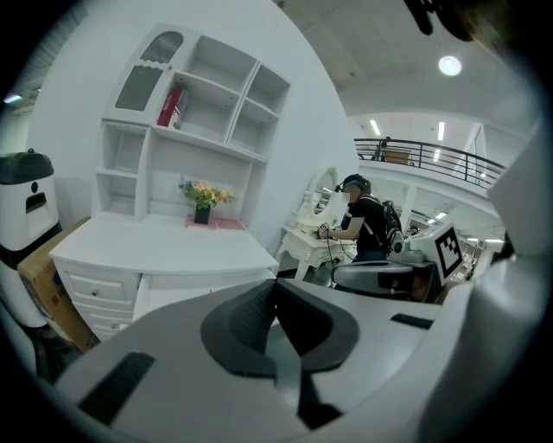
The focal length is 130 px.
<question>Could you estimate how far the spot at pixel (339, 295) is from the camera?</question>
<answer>Roughly 2.9 inches from the viewpoint.</answer>
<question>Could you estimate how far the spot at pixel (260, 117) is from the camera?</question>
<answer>Roughly 31.5 inches from the viewpoint.</answer>
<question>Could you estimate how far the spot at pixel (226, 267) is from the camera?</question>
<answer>Roughly 19.6 inches from the viewpoint.</answer>
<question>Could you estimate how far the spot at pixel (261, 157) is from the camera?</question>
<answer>Roughly 31.3 inches from the viewpoint.</answer>
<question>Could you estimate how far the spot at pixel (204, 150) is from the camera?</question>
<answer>Roughly 31.1 inches from the viewpoint.</answer>
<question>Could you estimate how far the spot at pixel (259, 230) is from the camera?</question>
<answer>Roughly 50.9 inches from the viewpoint.</answer>
